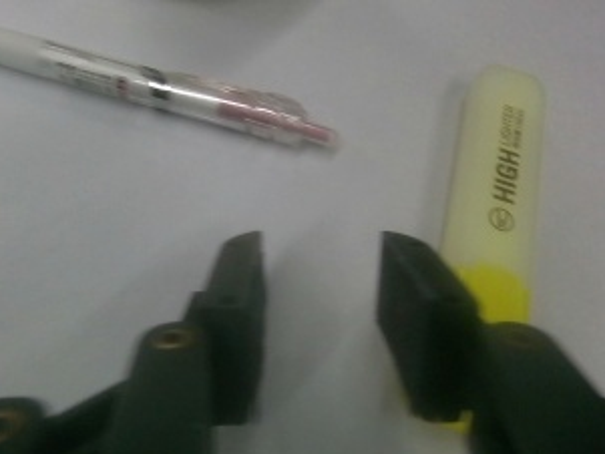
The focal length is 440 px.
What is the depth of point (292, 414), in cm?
11.0
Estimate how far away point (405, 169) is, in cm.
14.4
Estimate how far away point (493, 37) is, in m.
0.17
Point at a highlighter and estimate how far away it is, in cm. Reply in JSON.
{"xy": [497, 159], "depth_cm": 13.2}
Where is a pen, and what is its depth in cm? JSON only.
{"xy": [125, 79], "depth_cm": 13.6}
